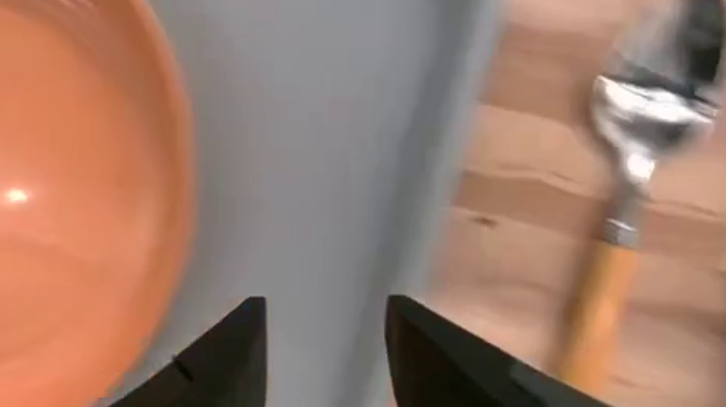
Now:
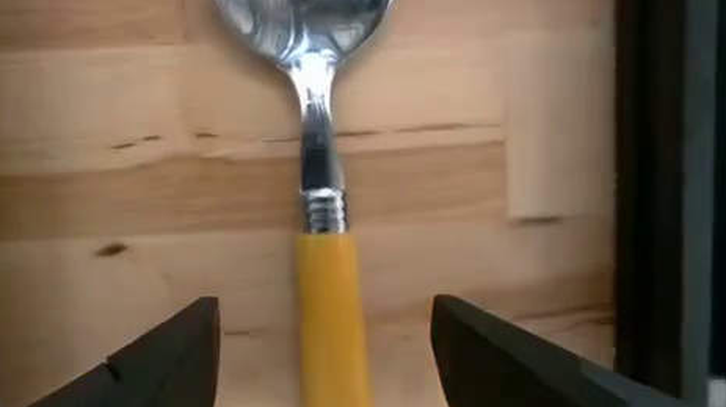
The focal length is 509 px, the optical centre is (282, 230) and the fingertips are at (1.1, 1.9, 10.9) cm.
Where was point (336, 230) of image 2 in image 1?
[632, 248]
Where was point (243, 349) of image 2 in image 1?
[530, 294]
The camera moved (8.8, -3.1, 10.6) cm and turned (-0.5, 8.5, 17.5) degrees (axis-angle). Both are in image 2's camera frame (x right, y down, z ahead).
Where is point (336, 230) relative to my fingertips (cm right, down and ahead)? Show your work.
In image 1: (632, 248)
Lens distortion: small
With the camera's turn undone = (632, 248) rotated by (0.5, -8.5, -17.5) degrees = (521, 156)
Shift in x = 521 - 336 = 185 px
Pixels from centre = 521 - 282 = 239 px
Depth = (focal length * move right - pixels from centre * move ahead) / shift = (509 * 8.8 - 239 * 10.6) / 185 = (4479.2 - 2533.4) / 185 = 1945.8 / 185 = 10.5 cm
Right of the camera = (x - centre x) * depth / focal length = (336 - 282) * 10.5 / 509 = 1.1 cm
Down from the camera = (y - centre y) * depth / focal length = (230 - 230) * 10.5 / 509 = 0.0 cm
Offset = (right, down, depth) - fingertips = (1.1, 0.0, 10.5) - (1.1, 1.9, 10.9) = (0.0, -1.9, -0.4) cm
Would closing now pinch that exact spot? no
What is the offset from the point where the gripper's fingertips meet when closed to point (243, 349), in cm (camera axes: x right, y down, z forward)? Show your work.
In image 1: (530, 294)
Lens distortion: small
With the camera's turn undone = (530, 294) rotated by (0.5, -8.5, -17.5) degrees = (450, 224)
Shift in x = 450 - 243 = 207 px
Pixels from centre = 450 - 282 = 168 px
Depth = (focal length * move right - pixels from centre * move ahead) / shift = (509 * 8.8 - 168 * 10.6) / 207 = (4479.2 - 1780.8) / 207 = 2698.4 / 207 = 13.0 cm
Right of the camera = (x - centre x) * depth / focal length = (243 - 282) * 13.0 / 509 = -1.0 cm
Down from the camera = (y - centre y) * depth / focal length = (349 - 230) * 13.0 / 509 = 3.0 cm
Offset = (right, down, depth) - fingertips = (-1.0, 3.0, 13.0) - (1.1, 1.9, 10.9) = (-2.1, 1.1, 2.1) cm
Would closing now pinch that exact spot? no
